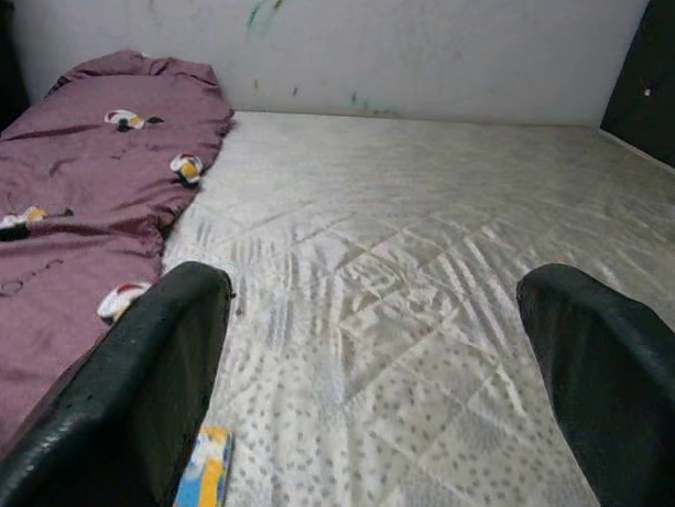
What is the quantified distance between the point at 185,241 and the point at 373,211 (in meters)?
0.35

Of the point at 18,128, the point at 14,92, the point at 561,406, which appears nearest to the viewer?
the point at 561,406

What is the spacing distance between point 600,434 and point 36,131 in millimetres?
1213

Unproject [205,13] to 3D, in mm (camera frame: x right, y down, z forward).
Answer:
(-369, -668, 1251)

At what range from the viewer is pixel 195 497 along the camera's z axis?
0.40 meters

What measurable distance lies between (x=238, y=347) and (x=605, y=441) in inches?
20.24

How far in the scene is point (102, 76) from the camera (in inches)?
47.82

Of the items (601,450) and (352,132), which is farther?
(352,132)

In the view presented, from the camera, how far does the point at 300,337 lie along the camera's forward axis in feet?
1.89

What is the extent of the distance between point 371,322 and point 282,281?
152mm

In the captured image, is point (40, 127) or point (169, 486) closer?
point (169, 486)

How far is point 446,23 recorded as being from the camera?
131.0 cm

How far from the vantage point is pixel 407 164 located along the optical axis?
110.4 centimetres

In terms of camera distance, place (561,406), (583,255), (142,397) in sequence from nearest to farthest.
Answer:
1. (142,397)
2. (561,406)
3. (583,255)

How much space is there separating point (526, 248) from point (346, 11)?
887mm

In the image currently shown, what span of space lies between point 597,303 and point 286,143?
1.14 m

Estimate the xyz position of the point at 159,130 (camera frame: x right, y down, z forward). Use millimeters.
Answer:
(-429, -295, 1082)

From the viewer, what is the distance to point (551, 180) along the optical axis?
3.577 ft

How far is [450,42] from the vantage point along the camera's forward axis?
4.390 feet

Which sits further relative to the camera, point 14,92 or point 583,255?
point 14,92

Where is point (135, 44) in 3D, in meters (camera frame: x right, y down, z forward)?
(-0.573, -0.593, 1.277)

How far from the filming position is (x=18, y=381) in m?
0.46

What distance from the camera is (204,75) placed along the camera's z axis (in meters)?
1.27
